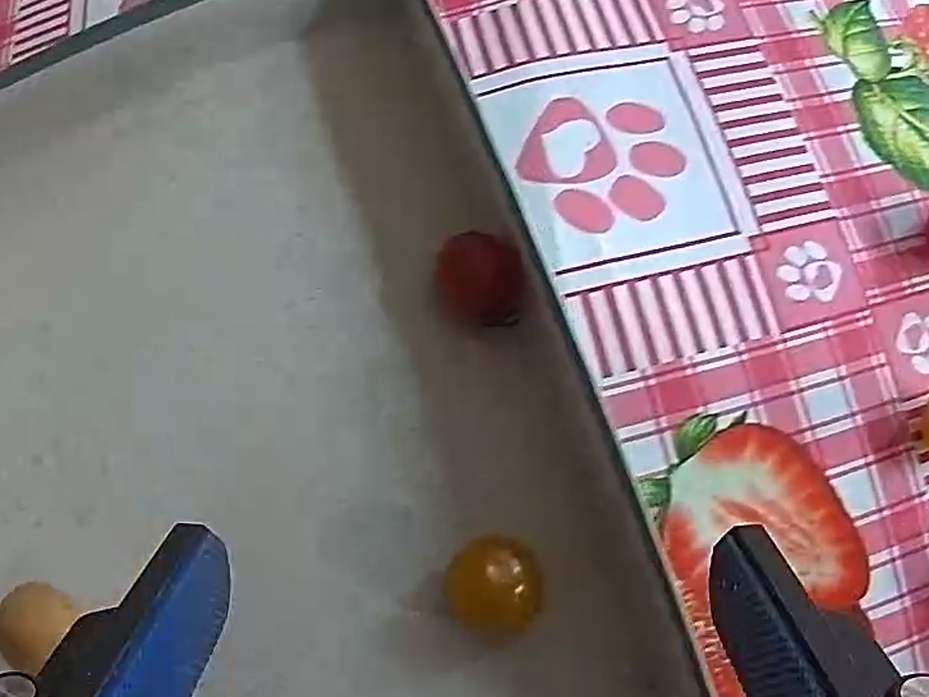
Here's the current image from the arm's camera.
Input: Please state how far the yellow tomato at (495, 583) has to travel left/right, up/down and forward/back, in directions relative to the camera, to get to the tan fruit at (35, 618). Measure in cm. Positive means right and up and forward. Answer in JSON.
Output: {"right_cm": -11.6, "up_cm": -1.6, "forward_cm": -0.2}
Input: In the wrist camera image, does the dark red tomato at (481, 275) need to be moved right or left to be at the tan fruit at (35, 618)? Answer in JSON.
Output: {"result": "left"}
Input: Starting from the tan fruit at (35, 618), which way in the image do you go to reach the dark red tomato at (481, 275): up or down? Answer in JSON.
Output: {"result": "up"}
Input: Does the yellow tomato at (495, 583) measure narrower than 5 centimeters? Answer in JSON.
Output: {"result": true}
